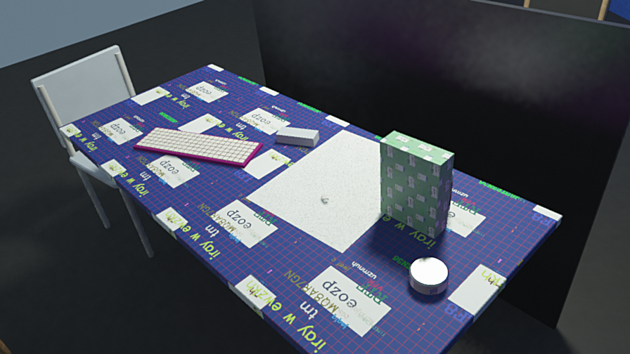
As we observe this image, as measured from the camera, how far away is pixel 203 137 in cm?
161.4

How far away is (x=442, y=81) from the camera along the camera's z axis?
1.62 meters

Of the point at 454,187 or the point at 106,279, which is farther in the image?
the point at 106,279

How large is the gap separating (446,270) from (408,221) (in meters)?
0.19

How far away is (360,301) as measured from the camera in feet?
3.39

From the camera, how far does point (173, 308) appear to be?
2038mm

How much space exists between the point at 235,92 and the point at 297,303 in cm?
109.1

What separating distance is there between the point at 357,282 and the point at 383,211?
24.1cm

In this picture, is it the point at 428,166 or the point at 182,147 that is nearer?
the point at 428,166

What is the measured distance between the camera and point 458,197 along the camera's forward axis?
1278 mm

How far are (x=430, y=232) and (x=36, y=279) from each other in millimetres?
1973

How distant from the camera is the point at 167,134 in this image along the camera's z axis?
1.65 meters

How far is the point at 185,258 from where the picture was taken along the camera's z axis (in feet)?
7.46

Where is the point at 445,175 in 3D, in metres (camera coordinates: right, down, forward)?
(0.293, -0.002, 1.067)

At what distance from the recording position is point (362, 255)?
1.14 metres

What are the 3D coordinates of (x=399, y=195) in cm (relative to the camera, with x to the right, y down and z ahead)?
(20.8, 4.6, 117.3)

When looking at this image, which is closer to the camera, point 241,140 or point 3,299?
point 241,140
